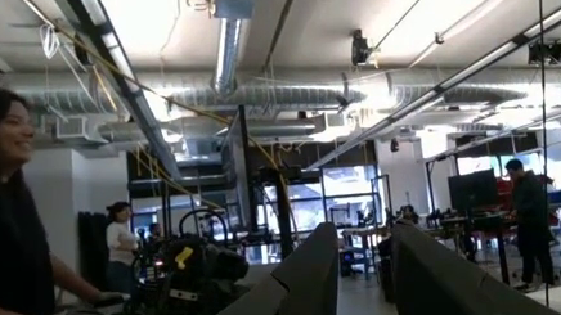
**Tell me how far into the scene the spot at <202, 18> sits, measured from the camera. Use metres. Just the number.**
3.42

**Need depth of the spot at <143, 71> from the camera. Use metres. Just the number.**
4.23

**Work out how far the spot at <431, 309> is from the camera's viewpoint. Use metres. Just the number.**
0.08

**Under 3 m from the camera, the spot at <202, 151>?**
No

**how far between the spot at <202, 18> and the spot at <143, 71>
Use metres. Just the number.**
1.11

**I want the one farther from the camera, the spot at <368, 206> or the spot at <454, 235>.**
spot at <368, 206>

**Estimate the distance from the camera to the spot at <358, 77>. Use metres. Just the number.**
4.44

